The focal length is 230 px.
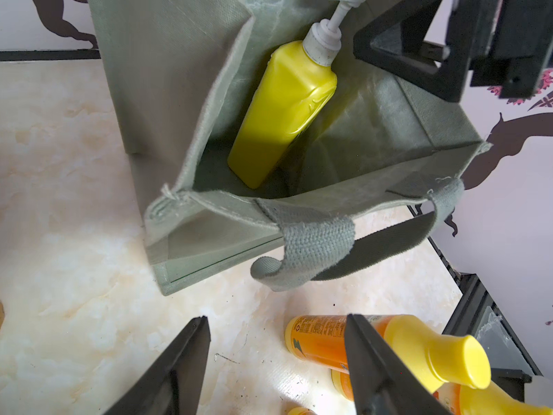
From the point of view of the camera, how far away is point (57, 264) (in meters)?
0.263

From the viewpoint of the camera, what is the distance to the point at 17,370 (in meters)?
0.226

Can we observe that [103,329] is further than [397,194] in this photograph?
Yes

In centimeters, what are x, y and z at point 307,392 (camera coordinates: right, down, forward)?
(4.3, 24.4, 33.7)

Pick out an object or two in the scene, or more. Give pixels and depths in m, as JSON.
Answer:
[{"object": "leaning AXE bottle", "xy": [281, 108], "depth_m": 0.260}]

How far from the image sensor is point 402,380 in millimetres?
63

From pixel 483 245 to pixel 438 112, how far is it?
554 mm

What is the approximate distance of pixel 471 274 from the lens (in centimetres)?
62.1

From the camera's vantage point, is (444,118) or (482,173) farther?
(482,173)

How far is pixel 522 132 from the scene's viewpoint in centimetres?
45.2

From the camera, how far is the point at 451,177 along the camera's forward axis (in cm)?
16.2

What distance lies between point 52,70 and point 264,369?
50.2 centimetres

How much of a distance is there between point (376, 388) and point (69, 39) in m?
0.556

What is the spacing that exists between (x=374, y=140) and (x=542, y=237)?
52.4 cm

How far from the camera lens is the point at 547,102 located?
41.5 centimetres

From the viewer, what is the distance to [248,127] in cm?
30.7

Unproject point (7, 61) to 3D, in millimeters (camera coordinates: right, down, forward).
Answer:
(-371, -188, 310)

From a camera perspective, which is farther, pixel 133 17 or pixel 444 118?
pixel 444 118
